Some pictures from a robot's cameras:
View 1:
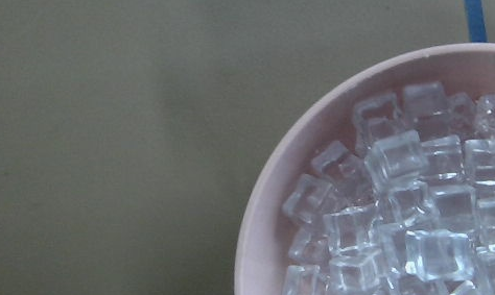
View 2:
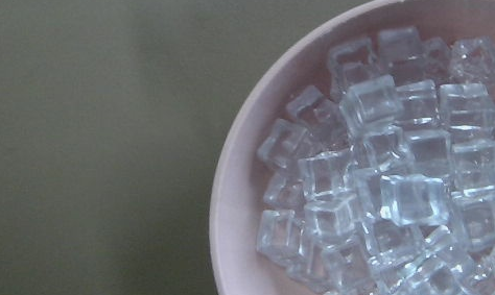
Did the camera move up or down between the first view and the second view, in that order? Down.
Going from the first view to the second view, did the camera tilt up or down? Down.
